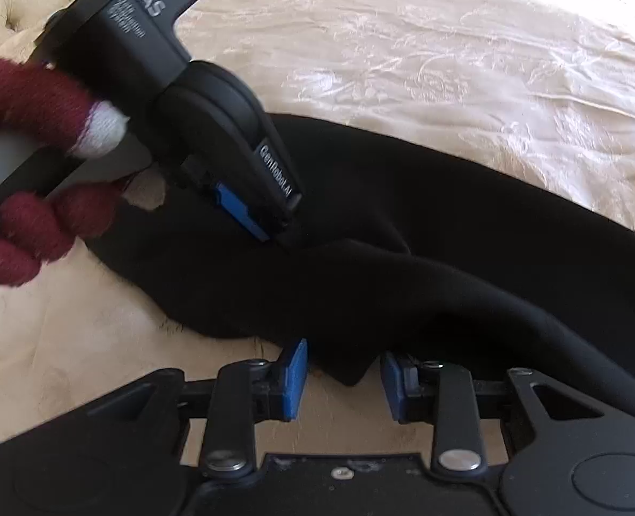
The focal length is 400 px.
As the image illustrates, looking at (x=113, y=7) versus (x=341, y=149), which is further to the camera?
(x=341, y=149)

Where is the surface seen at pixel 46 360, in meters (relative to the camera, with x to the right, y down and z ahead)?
(-0.189, 0.072, 0.225)

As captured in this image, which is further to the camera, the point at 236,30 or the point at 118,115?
the point at 236,30

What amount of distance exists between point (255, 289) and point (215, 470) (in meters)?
0.144

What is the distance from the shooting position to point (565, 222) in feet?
0.604

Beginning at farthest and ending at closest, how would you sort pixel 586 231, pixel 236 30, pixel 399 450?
pixel 236 30 → pixel 586 231 → pixel 399 450

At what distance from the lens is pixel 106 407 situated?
71 millimetres

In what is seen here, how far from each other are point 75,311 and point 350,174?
0.211m

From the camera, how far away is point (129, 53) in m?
0.102

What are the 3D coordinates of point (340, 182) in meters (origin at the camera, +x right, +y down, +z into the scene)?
(0.014, -0.046, 0.238)

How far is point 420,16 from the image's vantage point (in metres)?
0.374

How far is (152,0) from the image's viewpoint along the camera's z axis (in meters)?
0.101

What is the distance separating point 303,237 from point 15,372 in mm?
237

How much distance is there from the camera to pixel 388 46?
34.1 centimetres

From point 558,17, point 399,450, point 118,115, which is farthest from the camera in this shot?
point 558,17

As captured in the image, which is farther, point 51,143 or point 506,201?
point 506,201

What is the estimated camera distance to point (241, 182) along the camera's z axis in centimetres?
15.4

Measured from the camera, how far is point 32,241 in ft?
0.394

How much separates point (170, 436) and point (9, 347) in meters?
0.281

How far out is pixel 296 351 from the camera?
0.388 feet

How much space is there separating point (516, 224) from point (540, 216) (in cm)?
1.5

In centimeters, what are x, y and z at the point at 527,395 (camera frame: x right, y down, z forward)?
(4.4, 3.0, 7.3)

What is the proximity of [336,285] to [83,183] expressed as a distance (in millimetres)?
112
